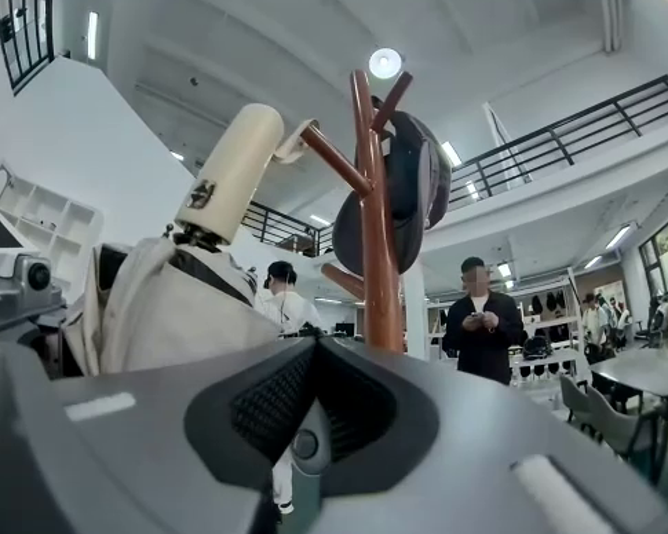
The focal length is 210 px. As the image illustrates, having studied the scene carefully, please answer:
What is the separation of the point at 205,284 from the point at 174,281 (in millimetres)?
12

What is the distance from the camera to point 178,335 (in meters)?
0.063

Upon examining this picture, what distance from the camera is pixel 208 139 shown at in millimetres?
4431

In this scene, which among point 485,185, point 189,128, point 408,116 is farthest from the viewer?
point 189,128

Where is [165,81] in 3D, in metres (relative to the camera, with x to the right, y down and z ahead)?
(-3.717, -4.002, 2.662)

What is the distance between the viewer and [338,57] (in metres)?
2.803

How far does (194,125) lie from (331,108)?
11.712ft

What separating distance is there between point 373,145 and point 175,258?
0.834 ft

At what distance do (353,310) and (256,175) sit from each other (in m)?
7.398

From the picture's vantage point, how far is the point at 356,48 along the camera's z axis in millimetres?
2631

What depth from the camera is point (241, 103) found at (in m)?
3.617

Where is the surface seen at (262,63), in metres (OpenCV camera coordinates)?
(-1.394, -4.017, 2.846)

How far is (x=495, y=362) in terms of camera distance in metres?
1.134

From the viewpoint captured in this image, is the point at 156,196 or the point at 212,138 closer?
the point at 156,196

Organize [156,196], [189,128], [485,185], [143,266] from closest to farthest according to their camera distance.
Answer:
1. [143,266]
2. [156,196]
3. [485,185]
4. [189,128]

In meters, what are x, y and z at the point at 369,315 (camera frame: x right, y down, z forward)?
(0.032, 0.044, 0.184)

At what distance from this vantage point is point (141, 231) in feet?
4.249

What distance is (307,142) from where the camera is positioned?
18.8 cm

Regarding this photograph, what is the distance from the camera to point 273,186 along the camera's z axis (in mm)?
6063

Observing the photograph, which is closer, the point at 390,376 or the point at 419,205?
the point at 390,376

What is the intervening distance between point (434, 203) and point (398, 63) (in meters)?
3.641

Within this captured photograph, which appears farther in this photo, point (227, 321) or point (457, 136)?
point (457, 136)

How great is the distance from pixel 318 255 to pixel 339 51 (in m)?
4.467
